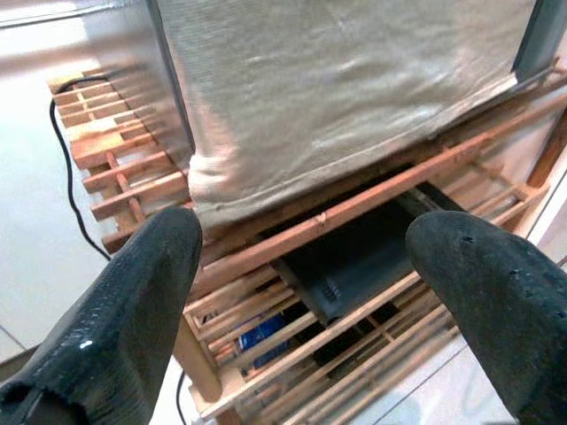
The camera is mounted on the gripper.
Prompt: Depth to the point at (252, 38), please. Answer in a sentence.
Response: I'd estimate 18.5 centimetres.

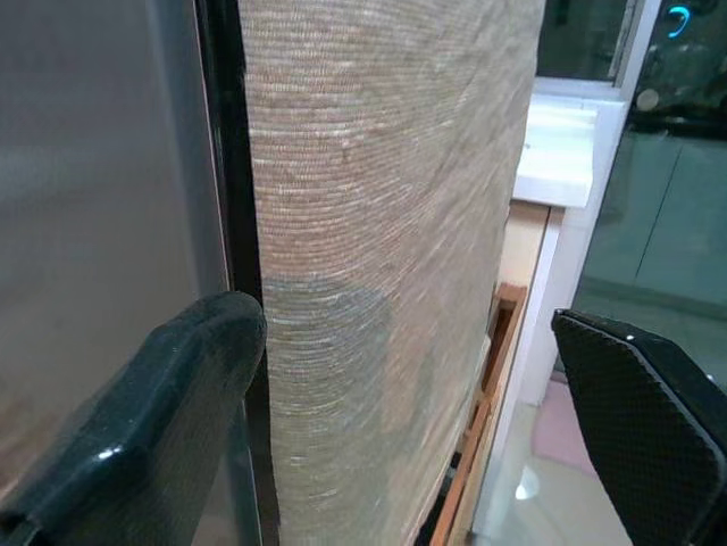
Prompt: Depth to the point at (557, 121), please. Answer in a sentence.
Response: I'd estimate 100.2 centimetres.

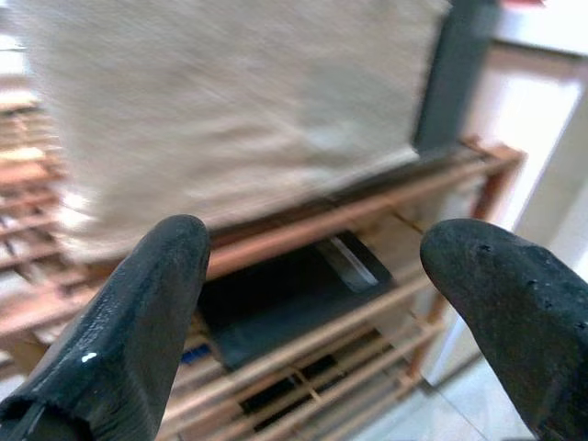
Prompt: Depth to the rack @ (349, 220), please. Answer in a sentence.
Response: I'd estimate 36.4 centimetres.

